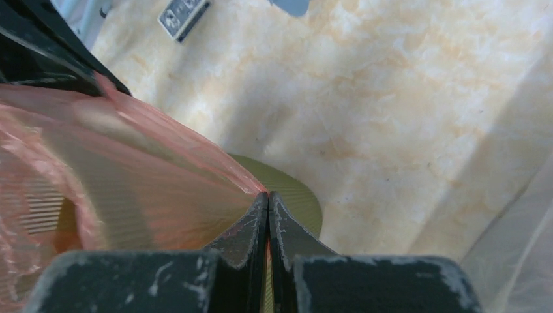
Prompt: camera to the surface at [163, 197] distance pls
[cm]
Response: The camera is 14.0cm from the surface at [163, 197].

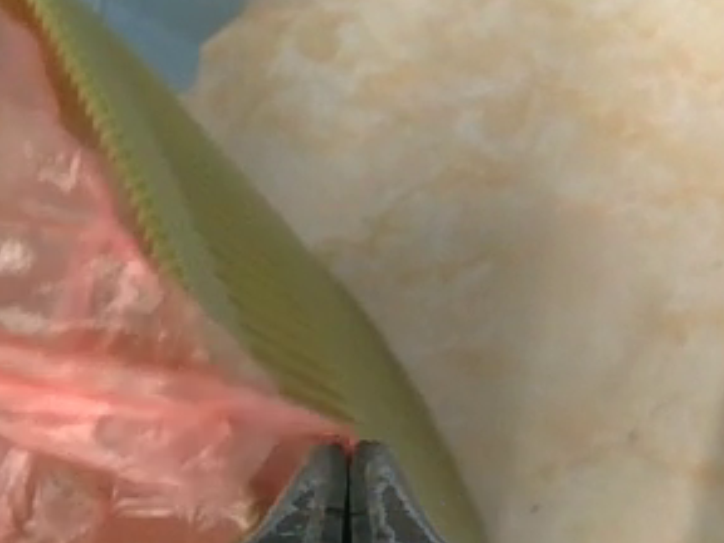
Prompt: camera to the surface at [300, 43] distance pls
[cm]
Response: The camera is 50.5cm from the surface at [300, 43].

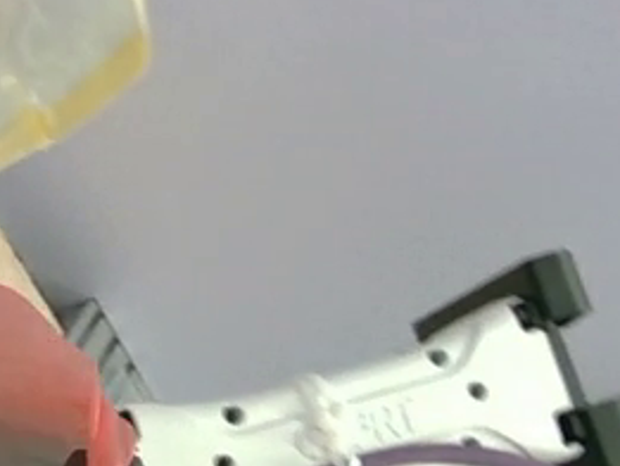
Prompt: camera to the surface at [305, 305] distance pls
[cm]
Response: The camera is 92.3cm from the surface at [305, 305].

